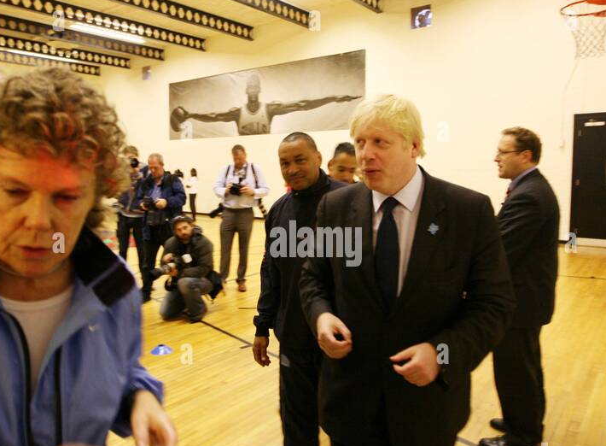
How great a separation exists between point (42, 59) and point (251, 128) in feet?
17.8

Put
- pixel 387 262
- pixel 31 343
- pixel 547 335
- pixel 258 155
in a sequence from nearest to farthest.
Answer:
pixel 31 343, pixel 387 262, pixel 547 335, pixel 258 155

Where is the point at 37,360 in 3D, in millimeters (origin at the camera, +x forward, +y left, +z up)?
(1027, 528, -277)

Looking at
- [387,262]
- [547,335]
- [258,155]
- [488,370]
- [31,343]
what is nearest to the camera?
[31,343]

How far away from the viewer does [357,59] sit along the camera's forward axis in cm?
1146

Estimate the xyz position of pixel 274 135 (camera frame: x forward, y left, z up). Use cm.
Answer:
(1317, 69, 208)

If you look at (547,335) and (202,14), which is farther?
(202,14)

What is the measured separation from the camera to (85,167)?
3.54 ft

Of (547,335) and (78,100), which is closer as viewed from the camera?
(78,100)

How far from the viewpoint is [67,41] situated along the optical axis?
12898 millimetres

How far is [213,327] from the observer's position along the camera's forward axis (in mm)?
5273

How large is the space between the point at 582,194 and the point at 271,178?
24.3ft

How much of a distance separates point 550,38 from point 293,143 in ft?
28.1

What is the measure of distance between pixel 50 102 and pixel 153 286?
6211mm

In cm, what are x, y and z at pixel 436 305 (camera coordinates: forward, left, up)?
(152, -40, -25)

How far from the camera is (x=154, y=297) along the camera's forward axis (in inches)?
261

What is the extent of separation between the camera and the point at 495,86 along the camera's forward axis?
32.3 feet

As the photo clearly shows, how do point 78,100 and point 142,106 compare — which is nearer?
point 78,100

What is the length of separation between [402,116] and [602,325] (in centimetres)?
461

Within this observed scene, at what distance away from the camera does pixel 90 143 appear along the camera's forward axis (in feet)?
3.48

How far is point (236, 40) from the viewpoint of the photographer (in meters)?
13.6

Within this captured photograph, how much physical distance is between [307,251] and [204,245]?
147 inches

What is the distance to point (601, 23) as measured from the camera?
8.12 meters
